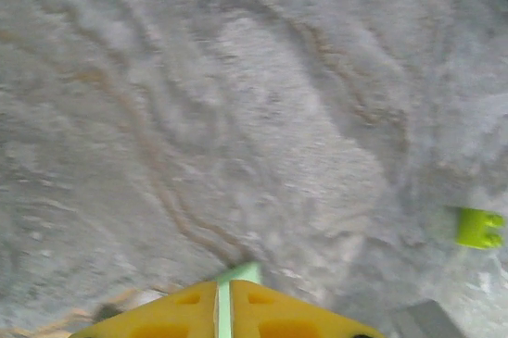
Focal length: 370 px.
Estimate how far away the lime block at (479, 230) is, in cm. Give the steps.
Real span ≈ 3.1 cm
Endpoints: (477, 248), (482, 210)
Span in pixels = √((482 - 477)² + (248 - 210)²) = 38 px
Distance = focal length · real span / span in pixels = 370 · 3.1 / 38 = 30.2 cm
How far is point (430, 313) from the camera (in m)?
0.169
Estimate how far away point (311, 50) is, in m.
0.188
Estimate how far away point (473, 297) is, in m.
0.338
